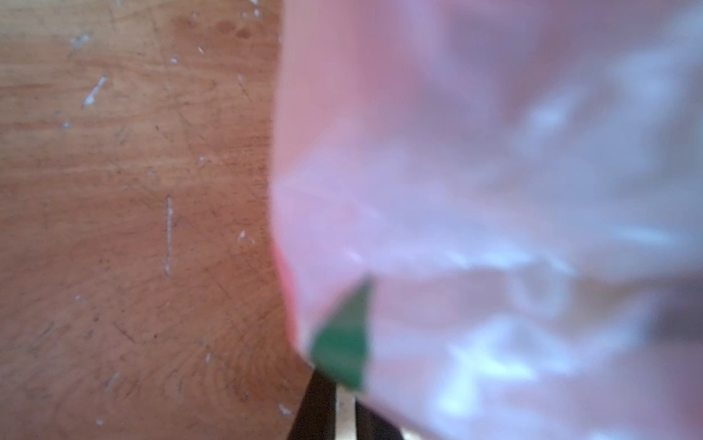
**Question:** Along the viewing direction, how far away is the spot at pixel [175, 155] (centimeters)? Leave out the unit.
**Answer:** 8.3

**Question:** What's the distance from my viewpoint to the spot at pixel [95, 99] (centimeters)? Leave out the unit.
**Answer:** 7.7

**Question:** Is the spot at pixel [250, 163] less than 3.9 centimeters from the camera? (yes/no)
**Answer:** no

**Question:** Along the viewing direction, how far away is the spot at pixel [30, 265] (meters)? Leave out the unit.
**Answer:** 0.080

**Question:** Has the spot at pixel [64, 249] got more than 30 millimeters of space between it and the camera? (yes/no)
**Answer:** yes

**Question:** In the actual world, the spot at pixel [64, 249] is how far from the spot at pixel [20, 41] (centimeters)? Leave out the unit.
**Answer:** 5.5

